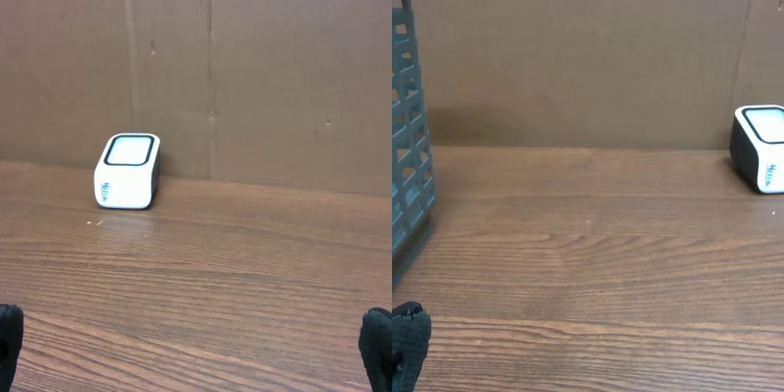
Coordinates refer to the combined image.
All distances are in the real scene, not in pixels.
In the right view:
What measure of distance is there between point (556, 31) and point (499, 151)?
21.5 centimetres

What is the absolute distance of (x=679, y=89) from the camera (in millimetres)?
562

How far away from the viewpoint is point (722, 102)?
0.56 metres

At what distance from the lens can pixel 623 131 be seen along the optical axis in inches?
24.01

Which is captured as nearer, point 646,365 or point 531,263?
point 646,365

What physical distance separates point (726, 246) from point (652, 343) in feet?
0.50

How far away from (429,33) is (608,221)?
42.1cm

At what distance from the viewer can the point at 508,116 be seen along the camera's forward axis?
622 millimetres

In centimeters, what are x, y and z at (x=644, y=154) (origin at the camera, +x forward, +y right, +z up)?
(58.8, 9.5, 7.0)

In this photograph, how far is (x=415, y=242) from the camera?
402 mm

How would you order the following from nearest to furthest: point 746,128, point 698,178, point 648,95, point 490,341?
point 490,341 < point 746,128 < point 698,178 < point 648,95

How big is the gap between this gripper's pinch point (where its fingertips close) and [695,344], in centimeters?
21.3

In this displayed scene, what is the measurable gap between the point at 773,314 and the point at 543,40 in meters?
0.49

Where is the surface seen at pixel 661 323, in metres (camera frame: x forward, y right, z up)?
(0.292, 0.062, -0.107)

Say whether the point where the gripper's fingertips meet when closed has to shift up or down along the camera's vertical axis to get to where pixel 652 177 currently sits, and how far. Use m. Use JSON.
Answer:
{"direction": "up", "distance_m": 0.062}

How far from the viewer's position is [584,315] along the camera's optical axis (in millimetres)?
304

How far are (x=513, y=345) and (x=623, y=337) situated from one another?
8.8cm

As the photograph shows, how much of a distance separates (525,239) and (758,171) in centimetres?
30.6

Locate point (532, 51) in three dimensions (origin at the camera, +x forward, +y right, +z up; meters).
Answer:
(0.562, -0.085, 0.227)

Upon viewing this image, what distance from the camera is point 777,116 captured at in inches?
19.15

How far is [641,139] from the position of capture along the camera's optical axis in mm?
613

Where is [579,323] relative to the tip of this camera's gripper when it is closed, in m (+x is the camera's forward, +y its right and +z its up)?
(0.202, -0.011, -0.073)

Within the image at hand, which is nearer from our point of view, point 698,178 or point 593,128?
point 698,178

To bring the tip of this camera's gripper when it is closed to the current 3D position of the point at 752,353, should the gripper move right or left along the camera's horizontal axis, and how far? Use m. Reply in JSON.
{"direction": "right", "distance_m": 0.123}

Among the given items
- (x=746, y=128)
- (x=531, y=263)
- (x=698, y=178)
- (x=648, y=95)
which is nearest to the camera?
(x=531, y=263)

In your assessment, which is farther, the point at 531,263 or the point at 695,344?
the point at 531,263

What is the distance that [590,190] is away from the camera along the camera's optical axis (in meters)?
0.49
